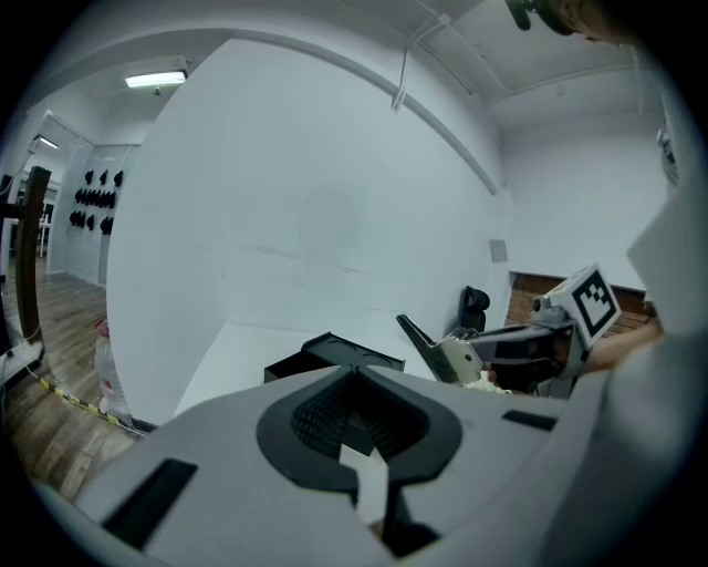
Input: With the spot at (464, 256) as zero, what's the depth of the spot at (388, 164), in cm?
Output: -36.1cm.
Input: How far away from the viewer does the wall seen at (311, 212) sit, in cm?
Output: 60.1cm.
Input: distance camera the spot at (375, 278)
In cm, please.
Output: 76.4cm.
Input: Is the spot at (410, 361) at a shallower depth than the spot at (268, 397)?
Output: No.
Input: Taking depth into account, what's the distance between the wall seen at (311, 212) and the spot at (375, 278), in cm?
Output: 39.8cm.
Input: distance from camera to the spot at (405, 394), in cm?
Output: 6.4cm.
